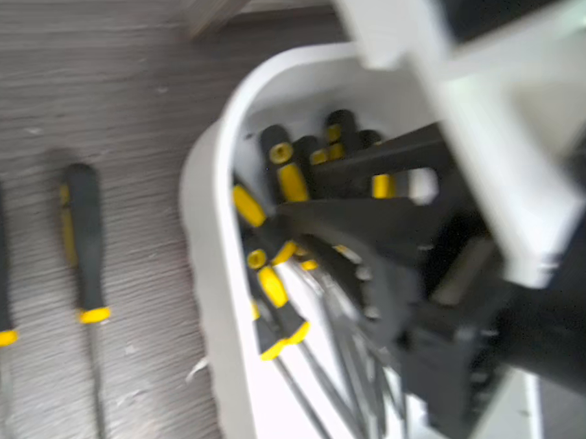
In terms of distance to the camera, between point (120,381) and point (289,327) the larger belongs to point (289,327).
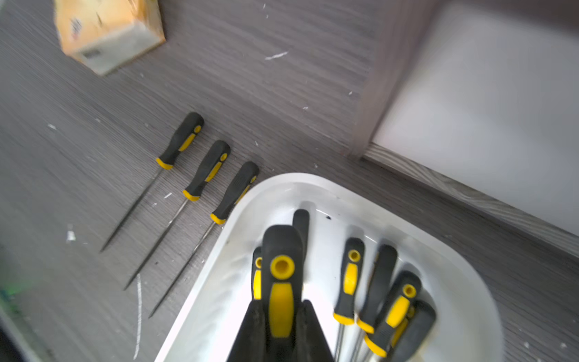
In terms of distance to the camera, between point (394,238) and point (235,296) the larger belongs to point (235,296).
